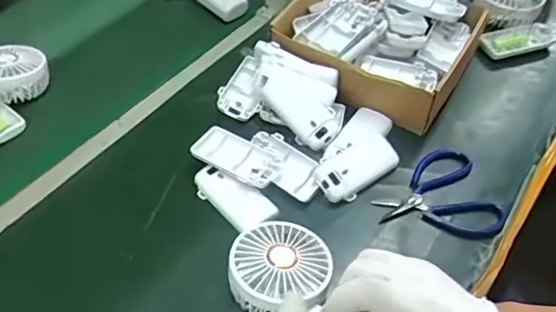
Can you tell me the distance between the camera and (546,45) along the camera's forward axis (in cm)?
71.2

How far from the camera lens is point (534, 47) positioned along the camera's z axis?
709 mm

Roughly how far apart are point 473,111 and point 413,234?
20.9 cm

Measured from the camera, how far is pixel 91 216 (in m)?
0.52

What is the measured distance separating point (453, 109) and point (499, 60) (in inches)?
4.34

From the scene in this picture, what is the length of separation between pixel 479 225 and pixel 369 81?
19.3cm

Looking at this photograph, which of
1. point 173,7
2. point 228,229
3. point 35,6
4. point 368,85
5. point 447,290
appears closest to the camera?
point 447,290

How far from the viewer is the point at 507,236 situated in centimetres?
51.9

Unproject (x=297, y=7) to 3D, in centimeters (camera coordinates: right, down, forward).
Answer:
(2.5, -19.0, 68.6)

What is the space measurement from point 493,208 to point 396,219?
10.1 cm

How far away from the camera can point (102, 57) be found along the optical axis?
75.3cm

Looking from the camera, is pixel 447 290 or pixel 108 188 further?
pixel 108 188

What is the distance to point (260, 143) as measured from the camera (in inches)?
22.78

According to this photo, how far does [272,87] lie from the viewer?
1.983 ft

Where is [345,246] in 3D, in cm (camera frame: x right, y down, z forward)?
(6.6, 8.7, 51.8)

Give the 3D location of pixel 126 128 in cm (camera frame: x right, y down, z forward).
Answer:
(-17.7, -3.2, 62.6)

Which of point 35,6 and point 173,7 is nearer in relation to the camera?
point 173,7

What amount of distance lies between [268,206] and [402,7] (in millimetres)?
321

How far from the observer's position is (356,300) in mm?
398

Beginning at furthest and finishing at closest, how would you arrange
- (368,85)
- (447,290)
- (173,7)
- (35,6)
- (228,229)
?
(35,6), (173,7), (368,85), (228,229), (447,290)

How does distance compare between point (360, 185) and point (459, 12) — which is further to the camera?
point (459, 12)

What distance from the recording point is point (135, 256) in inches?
20.25

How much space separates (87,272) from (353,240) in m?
0.25
